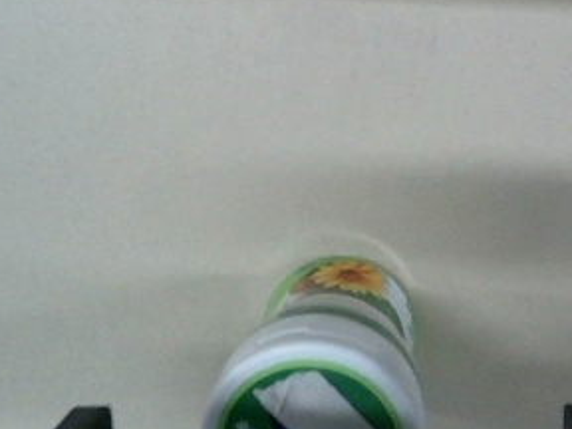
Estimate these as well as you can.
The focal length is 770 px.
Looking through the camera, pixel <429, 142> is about 252 millimetres away.
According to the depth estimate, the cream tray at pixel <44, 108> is 270 millimetres from the camera.
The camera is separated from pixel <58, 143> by 272 millimetres.
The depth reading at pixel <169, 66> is 260 millimetres.
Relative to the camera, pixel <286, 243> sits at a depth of 266 millimetres.
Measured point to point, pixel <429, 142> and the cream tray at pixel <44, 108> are 131 millimetres apart.
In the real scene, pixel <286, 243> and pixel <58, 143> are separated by 85 millimetres, point to point.
